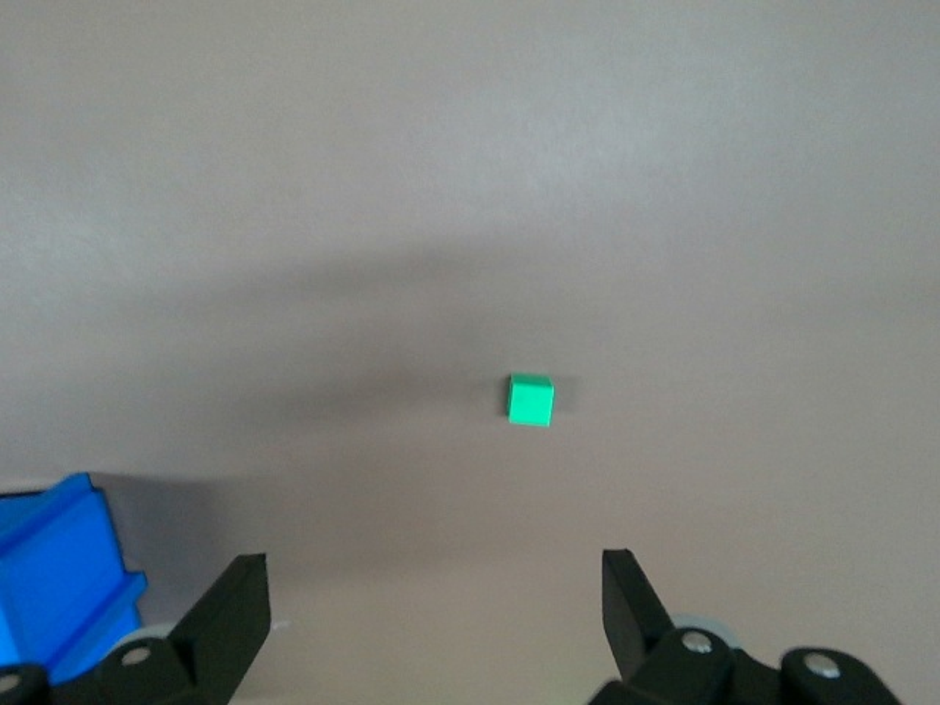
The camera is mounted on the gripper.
The horizontal offset in the image from the tool tip to the green cube @ (529, 401) is 6.3 centimetres to the right.
The green cube @ (529, 401) sits 49.9 centimetres from the camera.
